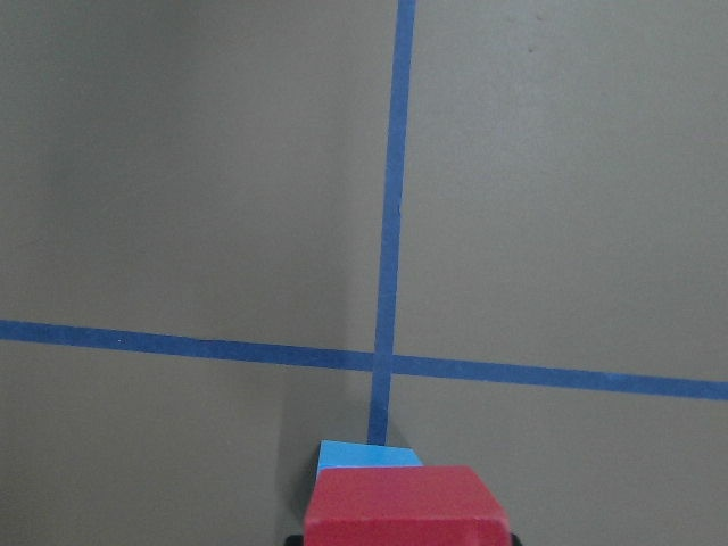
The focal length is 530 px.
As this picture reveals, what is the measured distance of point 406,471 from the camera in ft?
0.54

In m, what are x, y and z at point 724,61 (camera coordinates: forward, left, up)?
(0.284, -0.195, 0.116)

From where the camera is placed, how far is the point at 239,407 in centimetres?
25.9

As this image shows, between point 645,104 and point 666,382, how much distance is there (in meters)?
0.15

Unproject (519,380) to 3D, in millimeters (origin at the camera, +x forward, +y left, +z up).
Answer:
(264, -78, -53)

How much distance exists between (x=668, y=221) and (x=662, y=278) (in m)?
0.03

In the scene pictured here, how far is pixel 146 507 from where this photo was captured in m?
0.25

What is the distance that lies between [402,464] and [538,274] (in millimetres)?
116

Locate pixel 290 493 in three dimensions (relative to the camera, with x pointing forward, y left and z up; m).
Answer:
(0.256, 0.036, -0.106)

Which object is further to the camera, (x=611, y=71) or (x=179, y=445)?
(x=611, y=71)

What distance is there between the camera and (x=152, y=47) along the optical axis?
27.6 centimetres

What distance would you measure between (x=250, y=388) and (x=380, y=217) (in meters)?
0.11

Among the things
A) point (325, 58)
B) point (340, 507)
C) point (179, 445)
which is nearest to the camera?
point (340, 507)

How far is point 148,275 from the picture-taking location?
0.26m

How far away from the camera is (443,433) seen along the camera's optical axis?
0.26 meters

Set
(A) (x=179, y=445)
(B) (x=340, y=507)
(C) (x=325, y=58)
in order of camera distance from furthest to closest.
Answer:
(C) (x=325, y=58) → (A) (x=179, y=445) → (B) (x=340, y=507)

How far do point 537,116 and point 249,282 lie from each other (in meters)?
0.17

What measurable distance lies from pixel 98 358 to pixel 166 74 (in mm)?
149

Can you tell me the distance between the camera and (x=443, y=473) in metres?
0.16

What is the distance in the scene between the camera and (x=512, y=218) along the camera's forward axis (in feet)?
0.89

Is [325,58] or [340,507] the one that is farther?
[325,58]

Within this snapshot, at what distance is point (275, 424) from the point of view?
0.849 feet

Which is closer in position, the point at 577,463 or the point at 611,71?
the point at 577,463
